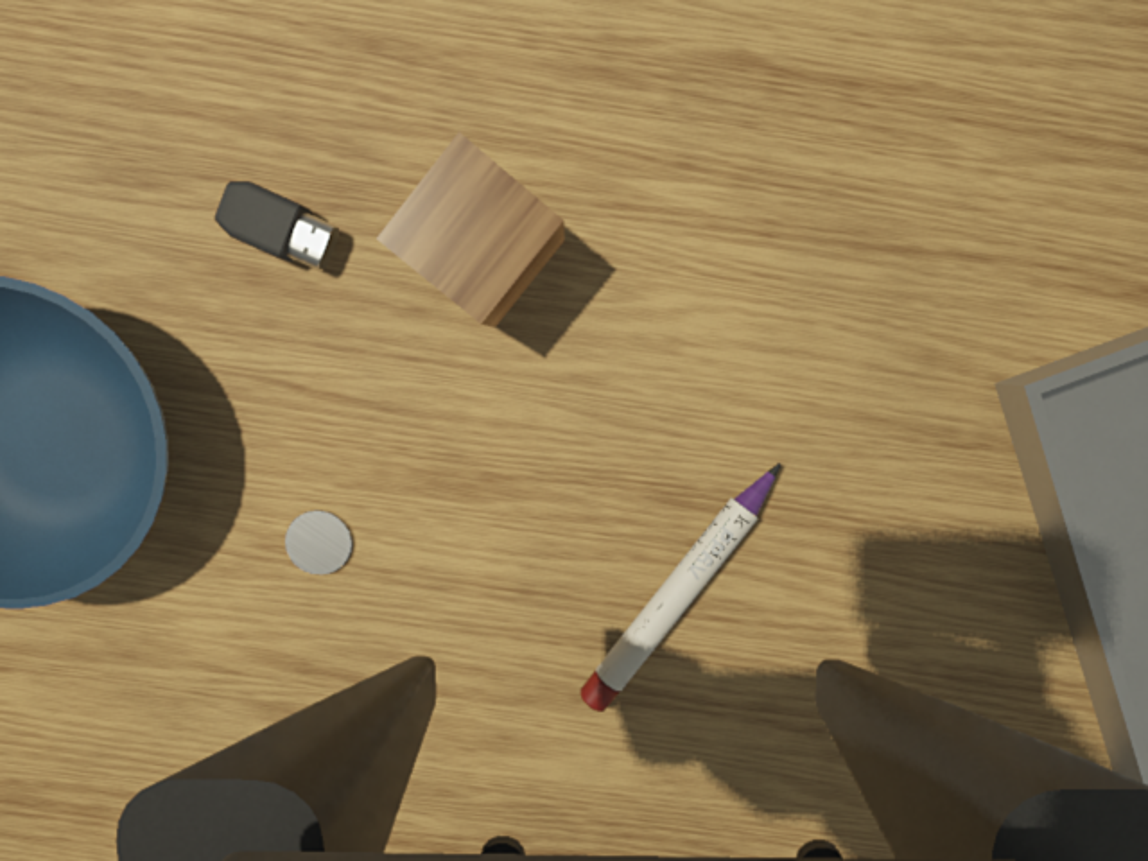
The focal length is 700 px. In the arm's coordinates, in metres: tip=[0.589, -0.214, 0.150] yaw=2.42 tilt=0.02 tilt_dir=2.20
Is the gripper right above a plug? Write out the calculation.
Plug: at (275, 225)
Going straight down, the gripper lands at: (602, 549)
Gap right in the image ≈ -0.100 m
Gap up in the image ≈ 0.103 m
Image right, in the arm's axes = (cos(yaw), sin(yaw)) = (cos(2.42), sin(2.42)) = (-0.751, 0.661)
Image up, in the arm's axes = (-sin(yaw), cos(yaw)) = (-0.661, -0.751)
Move = gap right × image right + gap up × image up = -0.100 × (-0.751, 0.661) + 0.103 × (-0.661, -0.751) = (0.007, -0.143) m
Target = tip + move = (0.589, -0.214) + (0.007, -0.143) = (0.596, -0.357) m
Distance to move = √(0.007² + (-0.143)²) = 0.143 m
Lined up (within 0.02 m)? 0.143 ≥ 0.02, so no
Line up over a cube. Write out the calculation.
Cube: at (474, 232)
Going straight down, the gripper lands at: (602, 549)
Gap right in the image ≈ -0.037 m
Gap up in the image ≈ 0.098 m
Image right, in the arm's axes = (cos(yaw), sin(yaw)) = (cos(2.42), sin(2.42)) = (-0.751, 0.661)
Image up, in the arm's axes = (-sin(yaw), cos(yaw)) = (-0.661, -0.751)
Move = gap right × image right + gap up × image up = -0.037 × (-0.751, 0.661) + 0.098 × (-0.661, -0.751) = (-0.037, -0.098) m
Target = tip + move = (0.589, -0.214) + (-0.037, -0.098) = (0.552, -0.312) m
Distance to move = √((-0.037)² + (-0.098)²) = 0.105 m
Lined up before the move (within 0.02 m)? 0.105 ≥ 0.02, so no
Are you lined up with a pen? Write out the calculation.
Pen: at (677, 594)
Going straight down, the gripper lands at: (602, 549)
Gap right in the image ≈ 0.024 m
Gap up in the image ≈ -0.012 m
Image right, in the arm's axes = (cos(yaw), sin(yaw)) = (cos(2.42), sin(2.42)) = (-0.751, 0.661)
Image up, in the arm's axes = (-sin(yaw), cos(yaw)) = (-0.661, -0.751)
Move = gap right × image right + gap up × image up = 0.024 × (-0.751, 0.661) + (-0.012) × (-0.661, -0.751) = (-0.010, 0.025) m
Target = tip + move = (0.589, -0.214) + (-0.010, 0.025) = (0.579, -0.189) m
Distance to move = √((-0.010)² + 0.025²) = 0.027 m
Lined up (within 0.02 m)? 0.027 ≥ 0.02, so no
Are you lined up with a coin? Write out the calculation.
Coin: at (318, 542)
Going straight down, the gripper lands at: (602, 549)
Gap right in the image ≈ -0.095 m
Gap up in the image ≈ 0.003 m
Image right, in the arm's axes = (cos(yaw), sin(yaw)) = (cos(2.42), sin(2.42)) = (-0.751, 0.661)
Image up, in the arm's axes = (-sin(yaw), cos(yaw)) = (-0.661, -0.751)
Move = gap right × image right + gap up × image up = -0.095 × (-0.751, 0.661) + 0.003 × (-0.661, -0.751) = (0.069, -0.065) m
Target = tip + move = (0.589, -0.214) + (0.069, -0.065) = (0.658, -0.279) m
Distance to move = √(0.069² + (-0.065)²) = 0.095 m
Lined up (within 0.02 m)? 0.095 ≥ 0.02, so no
